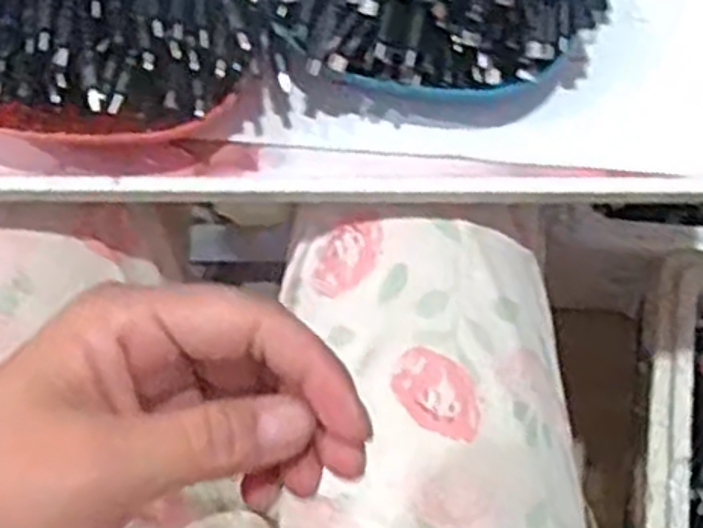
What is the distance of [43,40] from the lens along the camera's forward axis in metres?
0.373

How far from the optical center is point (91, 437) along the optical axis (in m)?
0.245

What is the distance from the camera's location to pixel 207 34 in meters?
0.383

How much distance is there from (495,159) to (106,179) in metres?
0.174

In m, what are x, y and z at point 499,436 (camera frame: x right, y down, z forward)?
(0.068, 0.078, 0.441)

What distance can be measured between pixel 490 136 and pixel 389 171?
4.9 centimetres

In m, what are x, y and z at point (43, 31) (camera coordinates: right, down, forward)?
(-0.119, -0.090, 0.371)

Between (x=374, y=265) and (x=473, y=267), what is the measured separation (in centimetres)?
4.6

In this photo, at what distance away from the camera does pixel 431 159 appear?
43.3cm

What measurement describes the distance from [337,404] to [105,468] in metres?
0.065

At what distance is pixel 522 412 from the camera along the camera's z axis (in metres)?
0.447

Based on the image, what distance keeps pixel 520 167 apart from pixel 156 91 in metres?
0.164

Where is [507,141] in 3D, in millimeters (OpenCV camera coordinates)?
(71, -56, 432)

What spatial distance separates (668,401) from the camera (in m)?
0.629

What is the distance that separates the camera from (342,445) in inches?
10.81

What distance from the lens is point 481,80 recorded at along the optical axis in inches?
16.26

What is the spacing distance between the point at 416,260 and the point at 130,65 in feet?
0.503

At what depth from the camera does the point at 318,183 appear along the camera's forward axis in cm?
42.8
